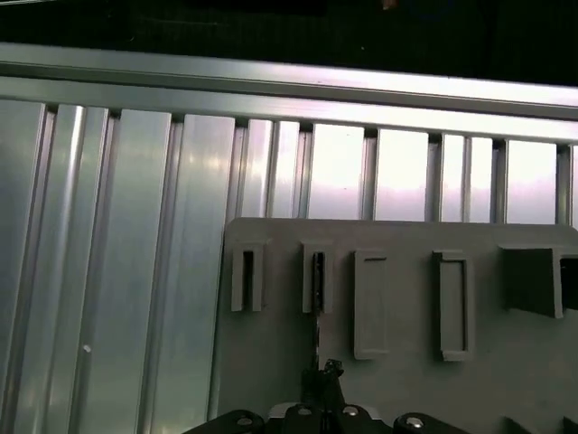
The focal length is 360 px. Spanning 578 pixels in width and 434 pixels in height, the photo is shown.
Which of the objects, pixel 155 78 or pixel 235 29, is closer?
pixel 155 78

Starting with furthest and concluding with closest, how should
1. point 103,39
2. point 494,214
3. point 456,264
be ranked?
point 103,39 → point 494,214 → point 456,264

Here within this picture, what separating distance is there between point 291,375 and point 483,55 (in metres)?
1.174

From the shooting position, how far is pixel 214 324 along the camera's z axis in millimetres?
208

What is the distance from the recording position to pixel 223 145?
21.5 centimetres

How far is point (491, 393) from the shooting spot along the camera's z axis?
0.202 meters

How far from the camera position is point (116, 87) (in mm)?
216

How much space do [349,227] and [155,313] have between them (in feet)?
0.404

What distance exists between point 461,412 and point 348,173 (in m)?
0.152

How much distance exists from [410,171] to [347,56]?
0.950 m

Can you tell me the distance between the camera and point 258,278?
0.182 m

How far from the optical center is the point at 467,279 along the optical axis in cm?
19.5

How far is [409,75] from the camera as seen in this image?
0.219 m

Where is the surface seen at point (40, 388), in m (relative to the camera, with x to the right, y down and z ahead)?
(-0.144, 0.097, 0.206)

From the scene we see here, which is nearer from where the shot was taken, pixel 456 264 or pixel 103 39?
pixel 456 264

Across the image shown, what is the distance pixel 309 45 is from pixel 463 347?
3.400 ft

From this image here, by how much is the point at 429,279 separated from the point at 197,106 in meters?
0.171

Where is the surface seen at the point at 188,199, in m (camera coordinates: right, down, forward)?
(-0.059, -0.013, 0.212)

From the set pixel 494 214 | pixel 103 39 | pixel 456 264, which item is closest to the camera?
pixel 456 264

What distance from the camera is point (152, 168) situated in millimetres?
213

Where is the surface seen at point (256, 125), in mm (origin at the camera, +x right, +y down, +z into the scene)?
(-19, -58, 216)

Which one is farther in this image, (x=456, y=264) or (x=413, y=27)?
(x=413, y=27)

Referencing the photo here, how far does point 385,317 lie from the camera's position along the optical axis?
0.650ft
